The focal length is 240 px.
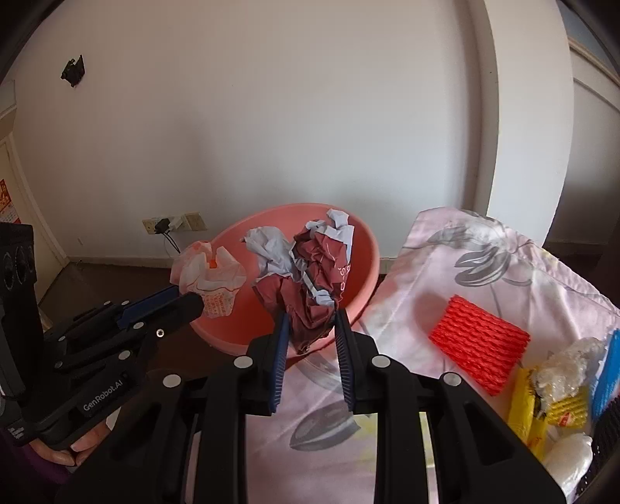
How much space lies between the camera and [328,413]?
0.511ft

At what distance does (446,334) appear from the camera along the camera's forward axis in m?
0.16

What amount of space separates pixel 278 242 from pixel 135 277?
1560 millimetres

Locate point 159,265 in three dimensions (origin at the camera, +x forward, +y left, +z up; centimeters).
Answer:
(122.2, 91.0, -6.2)

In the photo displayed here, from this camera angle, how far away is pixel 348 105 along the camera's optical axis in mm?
529

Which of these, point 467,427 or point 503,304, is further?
point 503,304

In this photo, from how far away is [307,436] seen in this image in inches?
5.66

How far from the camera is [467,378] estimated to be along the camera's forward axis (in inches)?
5.81

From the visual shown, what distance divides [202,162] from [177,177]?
0.516 ft

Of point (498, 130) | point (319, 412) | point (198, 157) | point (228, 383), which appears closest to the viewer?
point (228, 383)

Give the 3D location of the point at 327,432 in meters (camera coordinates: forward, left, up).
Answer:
(0.145, -0.012, -0.135)

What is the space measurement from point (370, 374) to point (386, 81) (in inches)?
24.97

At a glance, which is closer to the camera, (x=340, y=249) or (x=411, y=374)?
(x=411, y=374)

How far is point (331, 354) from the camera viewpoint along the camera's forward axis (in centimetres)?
18.9

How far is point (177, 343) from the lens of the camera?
0.87m

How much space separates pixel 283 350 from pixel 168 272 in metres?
1.35

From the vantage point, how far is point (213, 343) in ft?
0.62

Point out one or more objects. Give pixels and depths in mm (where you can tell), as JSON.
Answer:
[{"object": "floral cloth", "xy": [465, 263], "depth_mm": 237}, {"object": "red foam net", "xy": [478, 344]}, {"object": "pink plastic basin", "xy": [365, 247], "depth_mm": 256}]
